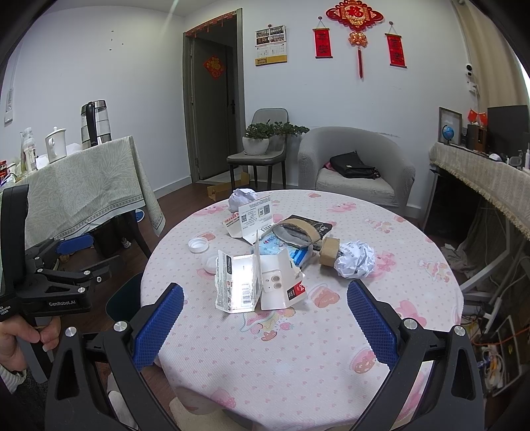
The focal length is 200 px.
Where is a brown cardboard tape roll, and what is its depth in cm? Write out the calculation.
Location: (329, 255)
Opposite edges: (326, 266), (332, 237)
Apparent size = sqrt((332 - 326)^2 + (266 - 237)^2) = 30 px
Real size ≈ 3.6 cm
Distance = focal length * real size / apparent size = 200 * 3.6 / 30 = 24.0 cm
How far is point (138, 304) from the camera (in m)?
0.583
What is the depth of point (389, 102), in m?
1.169
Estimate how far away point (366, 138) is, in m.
1.307
